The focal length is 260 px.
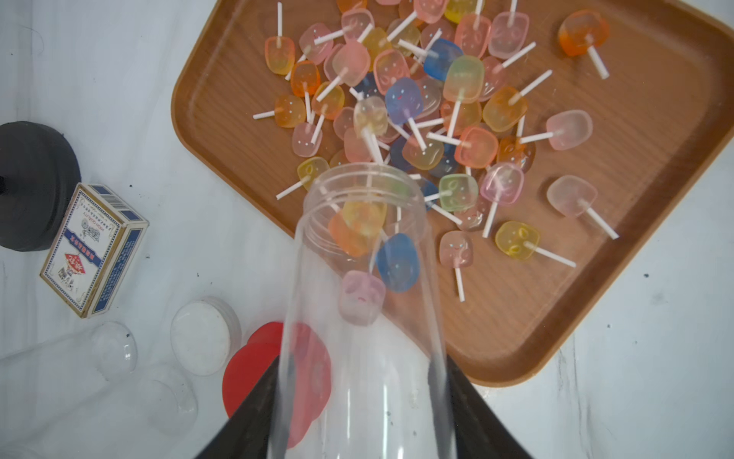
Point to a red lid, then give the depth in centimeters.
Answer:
(254,369), 17.1 centimeters

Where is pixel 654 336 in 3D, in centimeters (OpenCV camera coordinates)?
(17.0, 6.2, 15.0)

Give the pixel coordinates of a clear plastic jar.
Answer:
[363,318]

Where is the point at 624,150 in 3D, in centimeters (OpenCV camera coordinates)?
(15.2, -4.0, 14.9)

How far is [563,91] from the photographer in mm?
155

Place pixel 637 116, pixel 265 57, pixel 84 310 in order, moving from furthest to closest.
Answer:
1. pixel 84 310
2. pixel 265 57
3. pixel 637 116

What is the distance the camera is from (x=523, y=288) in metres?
0.161

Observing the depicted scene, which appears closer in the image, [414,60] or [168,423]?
[414,60]

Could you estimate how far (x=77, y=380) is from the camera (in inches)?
9.47

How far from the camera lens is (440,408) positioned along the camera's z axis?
0.072 meters

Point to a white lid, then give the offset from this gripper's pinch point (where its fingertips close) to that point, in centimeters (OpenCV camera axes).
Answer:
(203, 336), offset (-12.5, 3.1, 10.4)

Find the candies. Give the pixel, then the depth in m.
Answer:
(429,111), 0.162 m

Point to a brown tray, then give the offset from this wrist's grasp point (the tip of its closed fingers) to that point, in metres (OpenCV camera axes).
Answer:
[566, 295], offset (0.122, -0.010, 0.060)

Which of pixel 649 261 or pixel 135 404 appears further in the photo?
pixel 135 404

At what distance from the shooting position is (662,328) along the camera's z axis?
0.149 metres

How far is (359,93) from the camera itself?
6.67 inches

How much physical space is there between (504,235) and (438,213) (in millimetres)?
41

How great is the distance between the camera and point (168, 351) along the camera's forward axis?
0.720 ft

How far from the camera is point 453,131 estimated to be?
161mm

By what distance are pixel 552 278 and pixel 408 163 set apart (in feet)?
0.362

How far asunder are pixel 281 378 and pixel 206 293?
170 mm

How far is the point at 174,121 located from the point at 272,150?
79 mm
